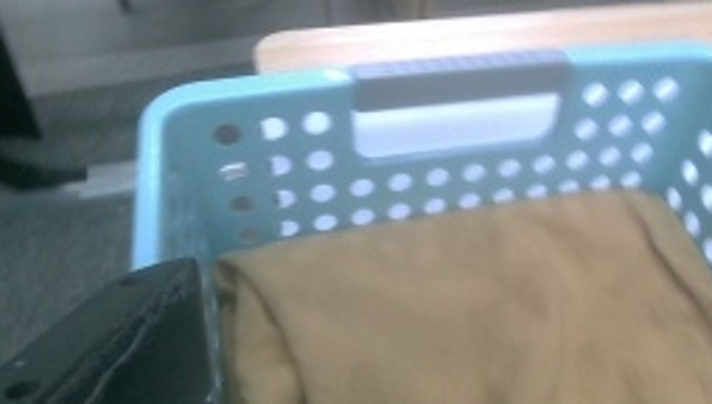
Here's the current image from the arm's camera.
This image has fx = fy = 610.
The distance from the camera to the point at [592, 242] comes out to 23.4 cm.
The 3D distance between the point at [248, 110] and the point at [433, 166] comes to 7.3 cm.
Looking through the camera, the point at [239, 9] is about 161.3 cm away.
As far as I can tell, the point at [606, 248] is 23.2 cm from the camera.
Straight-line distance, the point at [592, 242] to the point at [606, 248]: 0.6 cm.
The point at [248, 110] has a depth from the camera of 20.4 cm.
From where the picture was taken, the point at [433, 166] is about 23.4 cm away.
